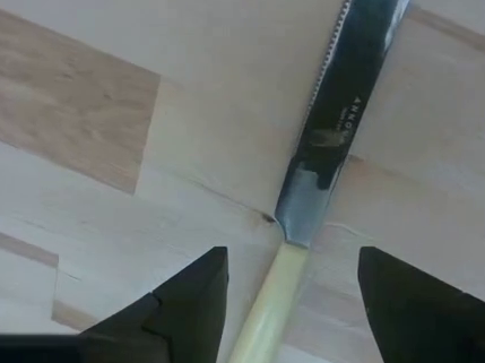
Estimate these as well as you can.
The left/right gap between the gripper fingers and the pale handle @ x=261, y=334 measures 1.0 centimeters to the left.
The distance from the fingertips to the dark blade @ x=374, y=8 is 7.2 centimeters.
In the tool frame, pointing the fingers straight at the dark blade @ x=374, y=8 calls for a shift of 2.0 centimeters to the right and 6.8 centimeters up.
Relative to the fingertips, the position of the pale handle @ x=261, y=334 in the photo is lower.
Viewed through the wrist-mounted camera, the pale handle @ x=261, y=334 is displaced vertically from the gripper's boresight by 5.0 centimeters down.
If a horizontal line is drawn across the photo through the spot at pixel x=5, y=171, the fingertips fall below it.
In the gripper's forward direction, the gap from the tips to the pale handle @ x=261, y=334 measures 2.6 centimeters.
